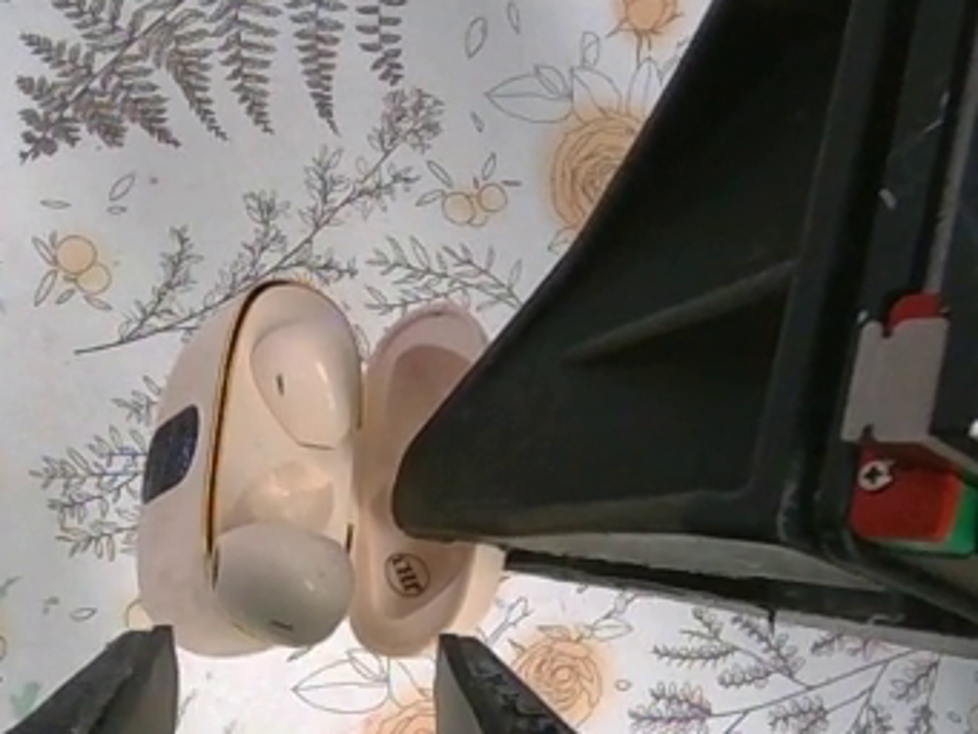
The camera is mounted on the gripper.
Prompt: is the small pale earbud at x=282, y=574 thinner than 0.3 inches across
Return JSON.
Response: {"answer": false}

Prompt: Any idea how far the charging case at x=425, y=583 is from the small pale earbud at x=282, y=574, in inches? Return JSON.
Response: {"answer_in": 1.0}

